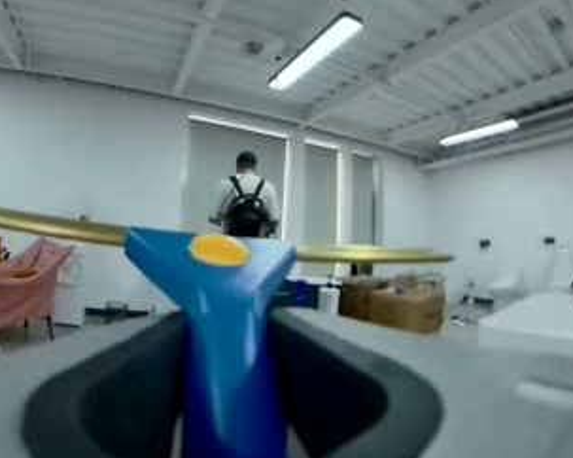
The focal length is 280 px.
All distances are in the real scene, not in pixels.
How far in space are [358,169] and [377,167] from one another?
38.7 centimetres

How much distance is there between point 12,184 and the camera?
213.0 cm

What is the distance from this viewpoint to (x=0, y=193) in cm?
206.5

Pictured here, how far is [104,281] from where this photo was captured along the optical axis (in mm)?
2726

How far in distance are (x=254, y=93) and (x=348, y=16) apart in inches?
78.90

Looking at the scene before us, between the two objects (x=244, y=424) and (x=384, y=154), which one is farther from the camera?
(x=384, y=154)

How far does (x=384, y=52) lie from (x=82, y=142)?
3.381 m

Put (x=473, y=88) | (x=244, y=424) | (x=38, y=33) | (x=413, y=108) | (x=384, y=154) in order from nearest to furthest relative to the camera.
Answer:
1. (x=244, y=424)
2. (x=38, y=33)
3. (x=473, y=88)
4. (x=413, y=108)
5. (x=384, y=154)

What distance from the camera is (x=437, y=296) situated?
11.251ft

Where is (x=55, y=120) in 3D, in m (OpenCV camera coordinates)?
(-2.541, -1.144, 2.347)

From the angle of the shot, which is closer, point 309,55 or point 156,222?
point 309,55

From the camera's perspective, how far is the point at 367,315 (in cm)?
366.7

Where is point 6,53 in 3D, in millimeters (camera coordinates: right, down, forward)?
(-3022, -1838, 1784)

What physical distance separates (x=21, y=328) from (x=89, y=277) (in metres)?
0.889

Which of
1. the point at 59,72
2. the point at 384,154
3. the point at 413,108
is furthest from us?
the point at 384,154

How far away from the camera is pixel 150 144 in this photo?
9.817 feet

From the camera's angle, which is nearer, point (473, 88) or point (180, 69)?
point (180, 69)

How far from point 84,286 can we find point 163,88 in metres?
2.397

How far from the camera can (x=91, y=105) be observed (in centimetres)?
256.5

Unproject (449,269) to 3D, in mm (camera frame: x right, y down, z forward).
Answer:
(3044, 824, 5328)

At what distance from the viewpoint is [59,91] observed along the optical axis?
2.336 meters

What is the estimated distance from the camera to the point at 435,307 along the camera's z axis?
3.424 m

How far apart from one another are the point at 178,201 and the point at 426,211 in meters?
4.815
